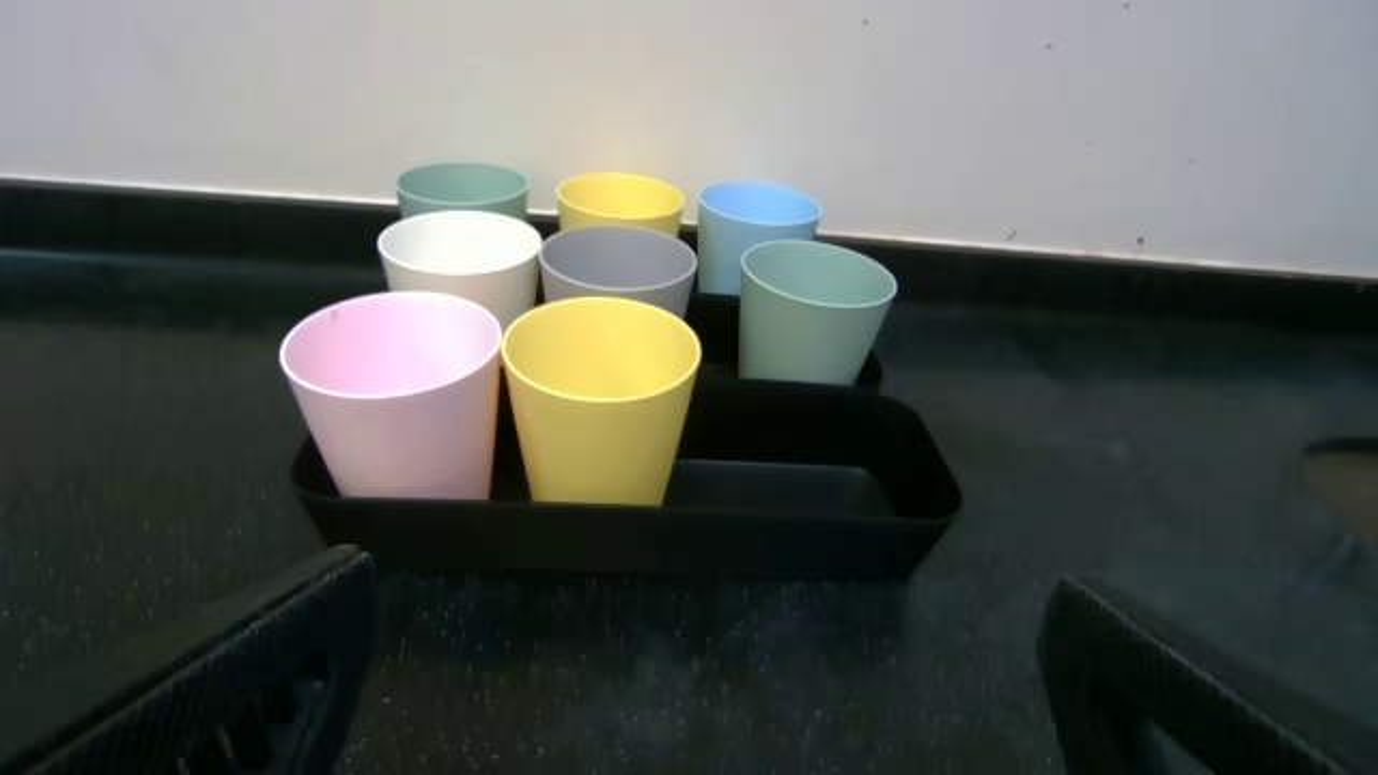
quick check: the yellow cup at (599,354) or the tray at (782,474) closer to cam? The yellow cup
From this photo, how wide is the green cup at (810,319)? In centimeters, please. ~6.7 centimeters
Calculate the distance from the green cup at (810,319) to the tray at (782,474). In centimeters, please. ~8.1 centimeters
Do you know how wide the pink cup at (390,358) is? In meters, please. ~0.065 meters
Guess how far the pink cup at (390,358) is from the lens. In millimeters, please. ~282 millimeters
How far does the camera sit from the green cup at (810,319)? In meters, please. ~0.317 meters
